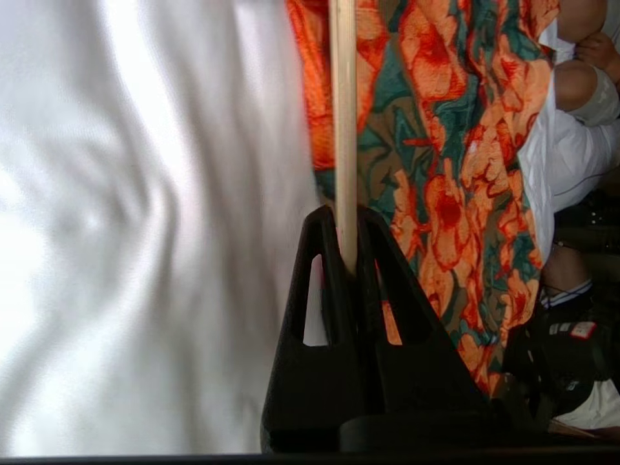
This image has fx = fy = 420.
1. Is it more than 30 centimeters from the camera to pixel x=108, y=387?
no
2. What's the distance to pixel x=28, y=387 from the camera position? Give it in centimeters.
12.3
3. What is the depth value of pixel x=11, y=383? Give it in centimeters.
12.0
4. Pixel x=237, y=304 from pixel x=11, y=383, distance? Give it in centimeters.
9.0
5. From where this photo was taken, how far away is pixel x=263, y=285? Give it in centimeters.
20.6
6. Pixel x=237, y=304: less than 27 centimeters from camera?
yes
